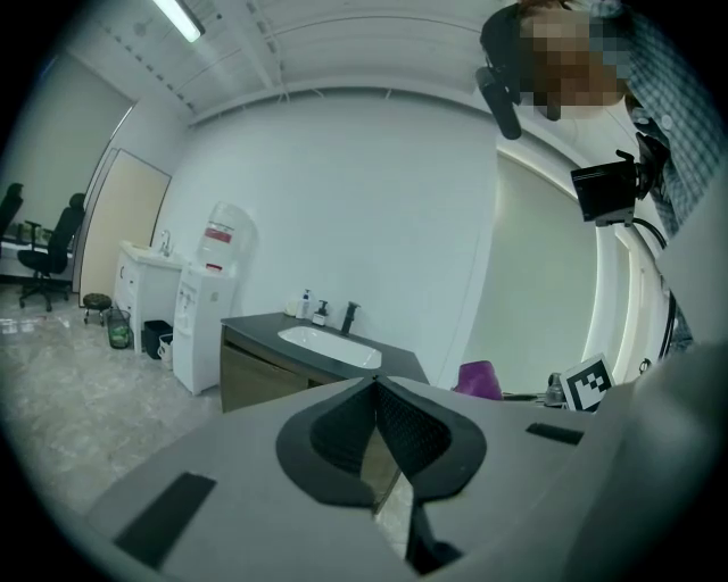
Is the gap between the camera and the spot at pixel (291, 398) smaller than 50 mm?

no

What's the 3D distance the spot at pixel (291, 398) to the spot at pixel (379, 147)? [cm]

141.9 cm

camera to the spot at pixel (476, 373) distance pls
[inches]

9.2 in

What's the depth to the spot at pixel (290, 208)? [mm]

1040 mm

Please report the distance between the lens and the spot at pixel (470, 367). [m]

0.249 m

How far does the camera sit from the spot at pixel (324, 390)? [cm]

8.9 cm

